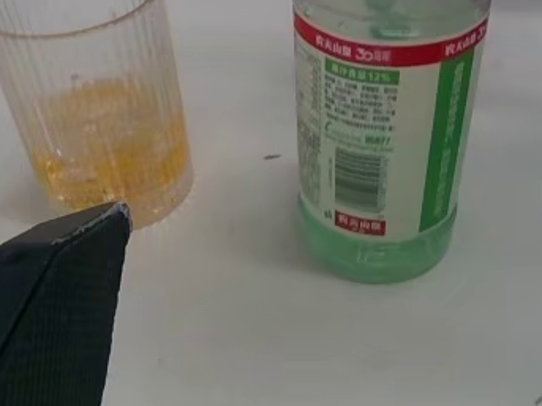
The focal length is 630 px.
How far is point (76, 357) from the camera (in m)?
0.075
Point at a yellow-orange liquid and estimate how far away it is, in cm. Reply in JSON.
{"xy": [114, 147], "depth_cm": 23.8}
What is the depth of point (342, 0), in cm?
18.5
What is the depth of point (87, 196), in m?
0.249
